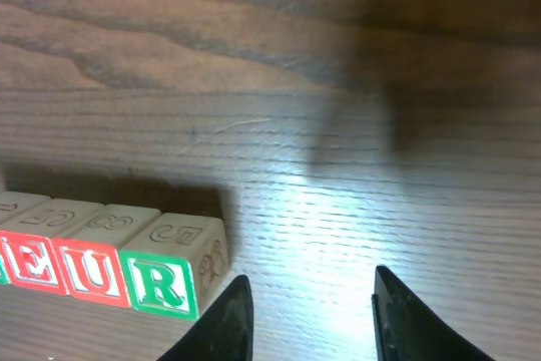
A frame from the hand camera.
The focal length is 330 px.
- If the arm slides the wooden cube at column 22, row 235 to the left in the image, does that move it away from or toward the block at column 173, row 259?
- away from
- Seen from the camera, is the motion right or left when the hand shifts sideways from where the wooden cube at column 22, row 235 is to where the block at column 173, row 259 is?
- right
